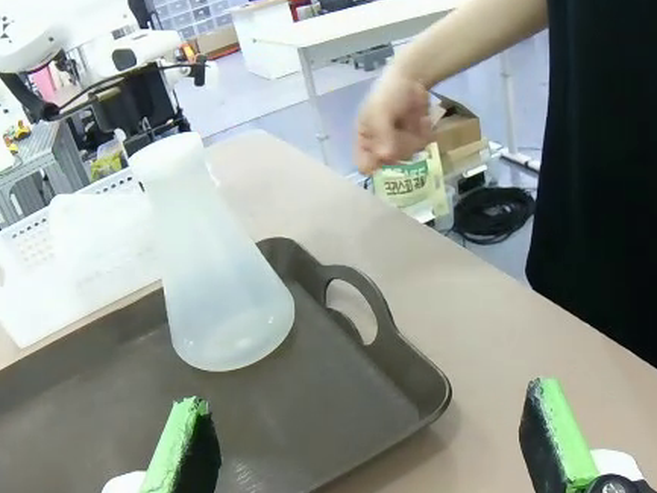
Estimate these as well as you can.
Please give distance of the surface at x=439, y=176 from the surface at x=634, y=246.
Answer:
1.705 m.
Would you say the surface at x=34, y=15 lies more than 0.36 m from where the camera is? Answer yes or no.
Answer:
Yes.
How far from the camera would you say the surface at x=49, y=293 is?
Answer:
0.515 m.
does the surface at x=345, y=122 exceed 2 m in distance from the camera
Answer yes or no.
Answer:
Yes.
Measure the straight-line distance from the surface at x=345, y=122 to the surface at x=595, y=220.
Answer:
3.441 m.
From the camera's point of view, which is nearer: the surface at x=439, y=176 or the surface at x=595, y=220?
Answer:
The surface at x=595, y=220.
How far does the camera sit from the surface at x=471, y=204?
Answer:
2.274 m.
